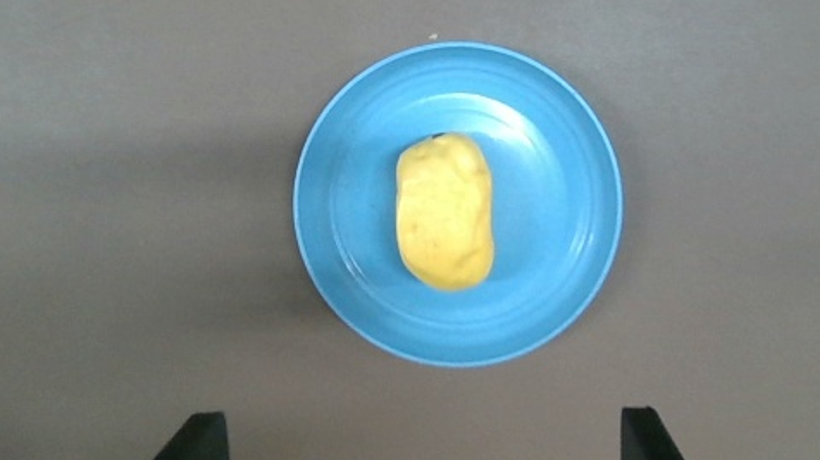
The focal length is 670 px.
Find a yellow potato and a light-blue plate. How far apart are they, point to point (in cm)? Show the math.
Yellow potato: at (443, 178), depth ≈ 36.5 cm
Light-blue plate: at (552, 159), depth ≈ 40.6 cm
Gap across the image ≈ 6.5 cm
Depth gap = 40.6 - 36.5 = 4.1 cm
Distance = sqrt(gap across the image^2 + depth gap^2) = sqrt(6.5^2 + 4.1^2) = 7.7 cm
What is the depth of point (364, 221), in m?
0.414
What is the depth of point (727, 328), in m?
0.424
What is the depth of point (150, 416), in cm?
43.8
